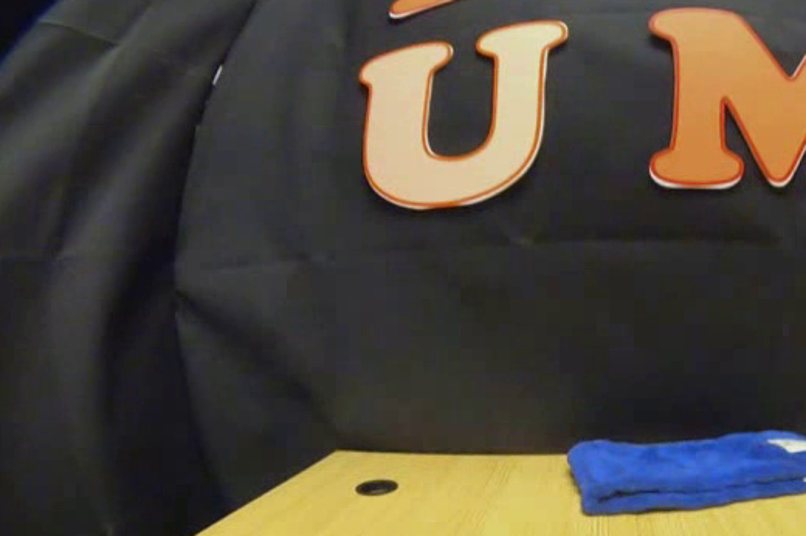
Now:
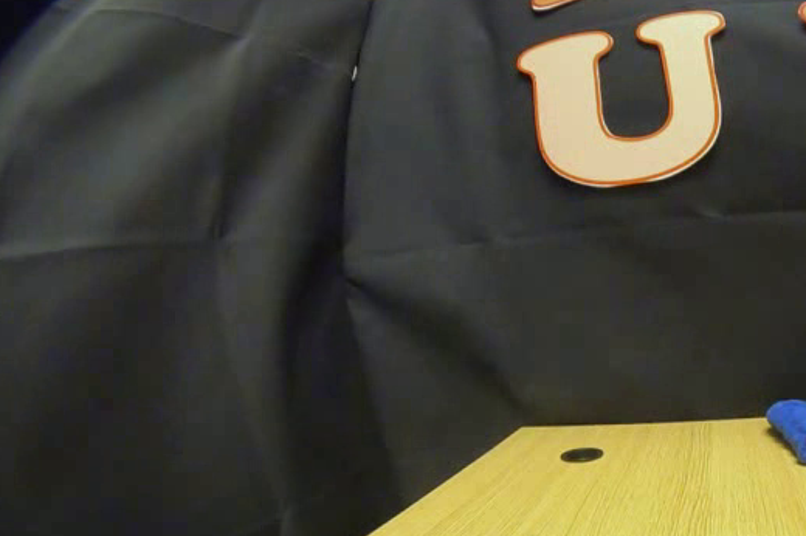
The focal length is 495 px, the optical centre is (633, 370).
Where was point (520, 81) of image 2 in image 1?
[359, 92]
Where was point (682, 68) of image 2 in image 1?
[513, 83]
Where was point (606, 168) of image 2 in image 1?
[422, 188]
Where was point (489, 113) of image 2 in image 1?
[329, 125]
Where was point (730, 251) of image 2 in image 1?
[537, 281]
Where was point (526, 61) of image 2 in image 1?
[367, 71]
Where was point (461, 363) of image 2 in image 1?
[278, 384]
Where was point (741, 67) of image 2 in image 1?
[578, 82]
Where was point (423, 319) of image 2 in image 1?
[244, 338]
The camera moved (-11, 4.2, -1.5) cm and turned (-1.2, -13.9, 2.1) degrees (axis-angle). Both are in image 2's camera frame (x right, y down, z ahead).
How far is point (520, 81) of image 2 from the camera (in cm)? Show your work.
Same point in image 1: (359, 92)
Lens distortion: too large to triangulate
Estimated depth ≈ 65.2 cm
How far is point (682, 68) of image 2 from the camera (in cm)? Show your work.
Same point in image 1: (513, 83)
Lens distortion: too large to triangulate
Estimated depth ≈ 59.6 cm
